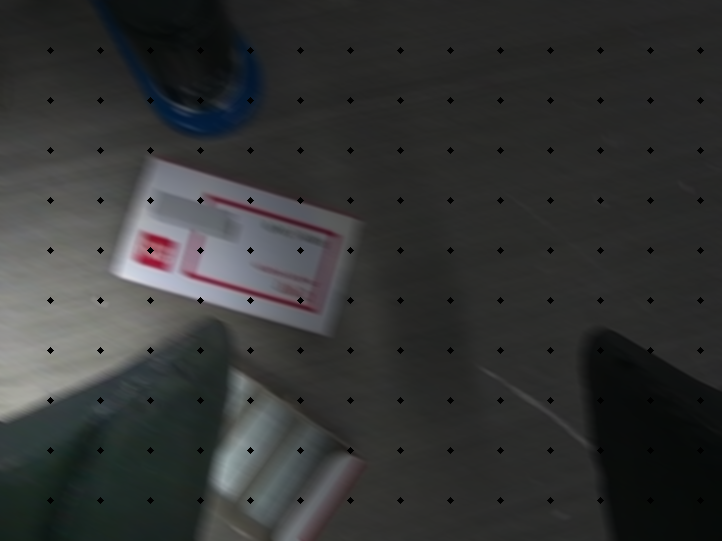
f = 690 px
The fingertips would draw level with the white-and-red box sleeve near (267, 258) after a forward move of 0.06 metres.
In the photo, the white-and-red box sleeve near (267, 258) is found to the left of the gripper.
